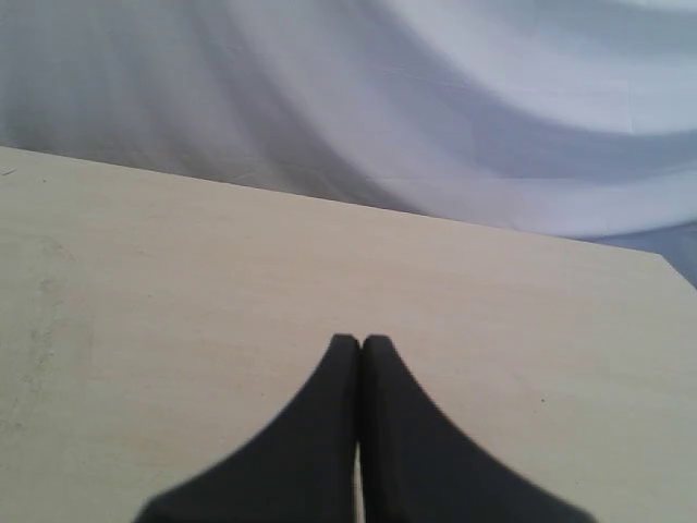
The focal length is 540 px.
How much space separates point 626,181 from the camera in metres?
1.264

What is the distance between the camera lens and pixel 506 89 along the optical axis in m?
1.143

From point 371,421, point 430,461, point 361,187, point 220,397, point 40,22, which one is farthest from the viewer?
point 361,187

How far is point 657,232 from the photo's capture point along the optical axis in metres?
1.335

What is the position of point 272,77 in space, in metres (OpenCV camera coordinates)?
(-0.151, -0.329, 1.091)

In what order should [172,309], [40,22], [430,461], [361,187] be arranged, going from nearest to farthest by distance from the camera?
[430,461] → [172,309] → [40,22] → [361,187]

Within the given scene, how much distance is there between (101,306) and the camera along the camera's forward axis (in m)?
0.443

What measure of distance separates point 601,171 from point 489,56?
397 millimetres

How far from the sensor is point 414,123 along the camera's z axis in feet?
3.819

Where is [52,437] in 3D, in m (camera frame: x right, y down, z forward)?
(-0.177, 0.119, 0.327)

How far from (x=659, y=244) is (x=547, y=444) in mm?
1158

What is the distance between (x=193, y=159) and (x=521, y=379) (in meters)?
0.913

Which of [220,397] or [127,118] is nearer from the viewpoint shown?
[220,397]

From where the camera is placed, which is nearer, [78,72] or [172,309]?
[172,309]

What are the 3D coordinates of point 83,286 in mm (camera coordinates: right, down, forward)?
(-226, 39, 463)

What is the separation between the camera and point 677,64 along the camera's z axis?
3.734ft

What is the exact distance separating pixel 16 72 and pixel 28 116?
87 mm

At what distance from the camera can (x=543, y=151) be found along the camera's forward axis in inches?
48.09

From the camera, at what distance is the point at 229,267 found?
0.528m

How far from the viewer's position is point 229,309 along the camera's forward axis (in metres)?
0.468

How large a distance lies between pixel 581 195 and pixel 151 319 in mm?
1118

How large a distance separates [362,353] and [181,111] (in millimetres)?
1103

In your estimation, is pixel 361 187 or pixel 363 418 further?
pixel 361 187
